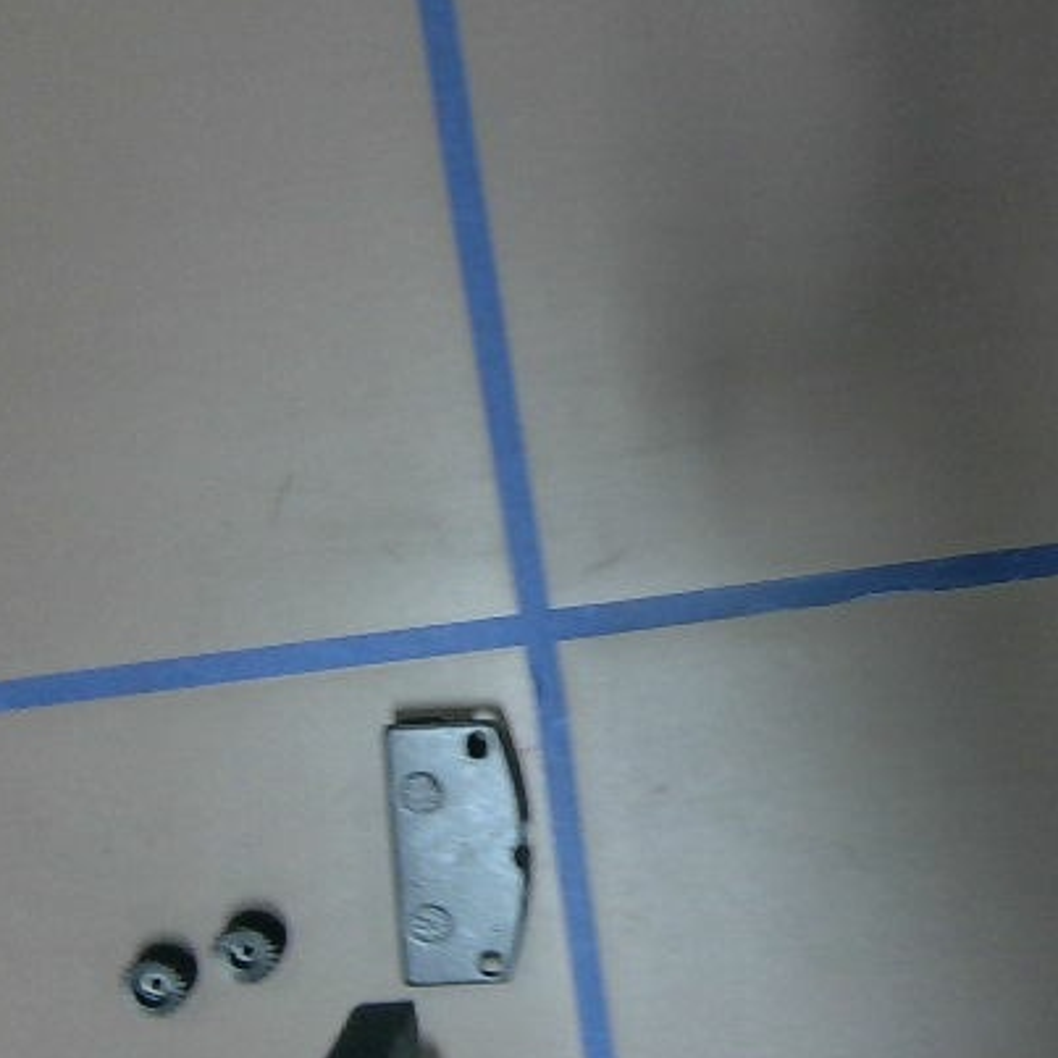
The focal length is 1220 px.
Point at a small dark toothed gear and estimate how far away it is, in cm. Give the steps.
Location: (253, 941)
Edges: (234, 972), (272, 912)
Apparent size = √((272 - 234)² + (972 - 912)²) = 71 px
Physical size ≈ 2.3 cm
Depth = focal length · physical size / apparent size = 1220 · 2.3 / 71 = 39.5 cm
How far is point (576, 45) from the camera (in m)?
0.346
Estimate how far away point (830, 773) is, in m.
0.397
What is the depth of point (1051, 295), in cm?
36.3
